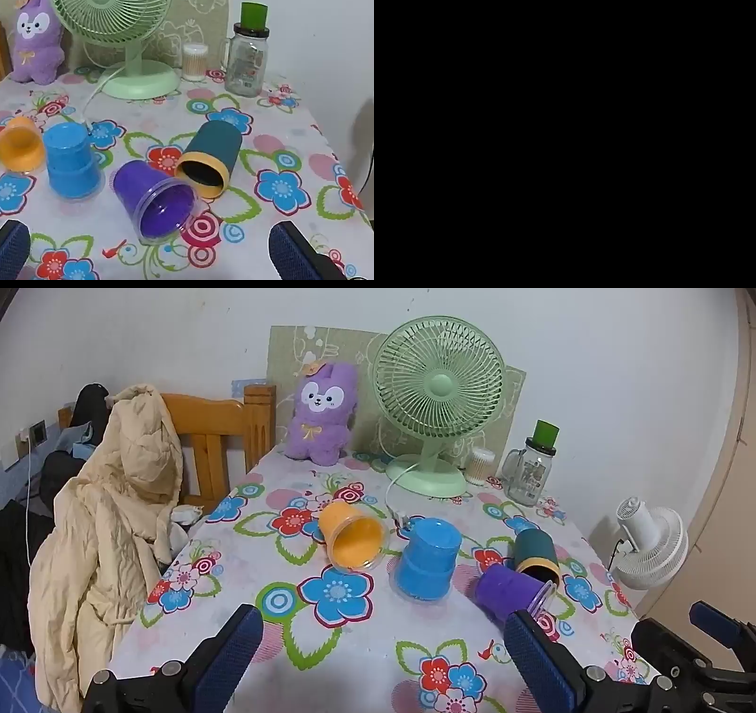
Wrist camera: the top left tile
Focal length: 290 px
1. How wide does the blue cup near 71,162 measure?
58 millimeters
2. The dark green cup near 210,160 to the blue cup near 71,162, how far?
156 millimeters
3. Straight-line distance, the orange cup near 18,144 to the green fan near 114,8?
258 millimeters
4. Tell me the actual length of the blue cup near 71,162.
92 millimeters
5. Who's closer to the camera, the dark green cup near 210,160 or the orange cup near 18,144?
the dark green cup
